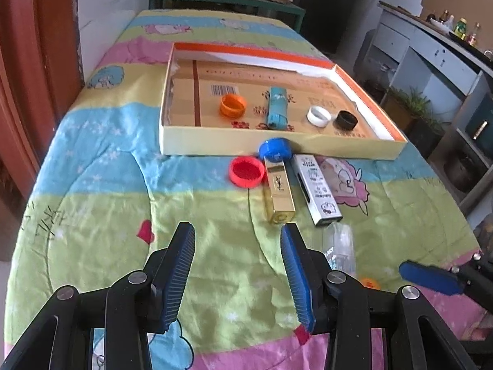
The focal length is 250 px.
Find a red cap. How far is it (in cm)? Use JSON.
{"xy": [246, 172], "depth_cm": 22.6}
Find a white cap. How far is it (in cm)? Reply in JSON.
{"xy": [319, 116], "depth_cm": 32.2}
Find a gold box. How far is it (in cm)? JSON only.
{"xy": [277, 196], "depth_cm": 20.0}
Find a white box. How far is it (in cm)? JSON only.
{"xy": [319, 190], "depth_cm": 22.0}
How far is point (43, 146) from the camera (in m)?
0.264
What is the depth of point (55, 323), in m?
0.049
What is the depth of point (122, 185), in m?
0.195
